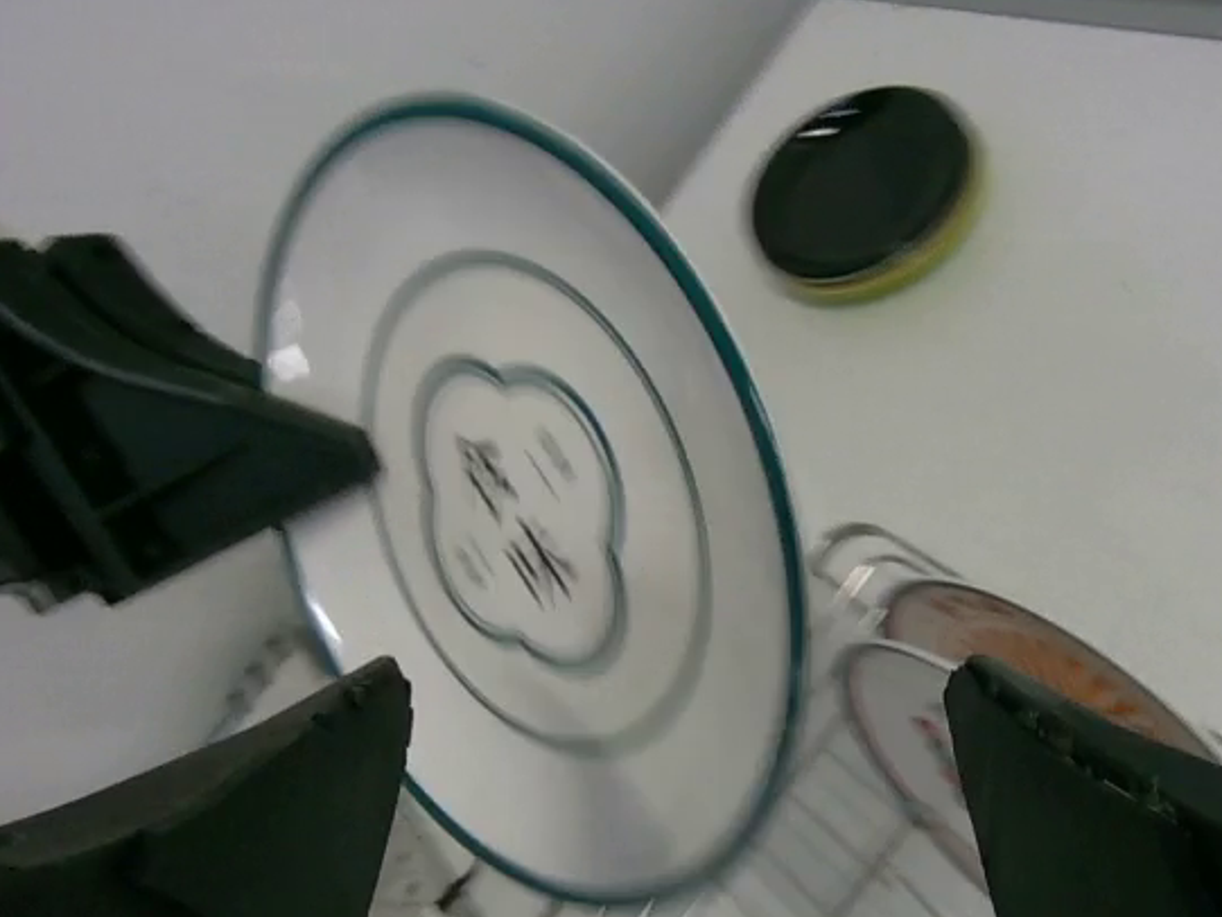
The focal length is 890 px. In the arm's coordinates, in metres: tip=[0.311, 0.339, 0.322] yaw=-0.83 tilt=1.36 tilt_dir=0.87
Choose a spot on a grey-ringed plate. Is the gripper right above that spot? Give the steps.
Grey-ringed plate: at (570, 554)
Going straight down, the gripper lands at: (732, 706)
Error right in the image ≈ -0.039 m
Error up in the image ≈ 0.041 m
Image right, in the arm's axes = (cos(yaw), sin(yaw)) = (cos(-0.83), sin(-0.83)) = (0.675, -0.738)
Image up, in the arm's axes = (-sin(yaw), cos(yaw)) = (0.738, 0.675)
Move = error right × image right + error up × image up = -0.039 × (0.675, -0.738) + 0.041 × (0.738, 0.675) = (0.004, 0.056) m
Target = tip + move = (0.311, 0.339) + (0.004, 0.056) = (0.315, 0.395) m
Length of the move = √(0.004² + 0.056²) = 0.056 m
Lined up (within 0.02 m)? 0.056 ≥ 0.02, so no
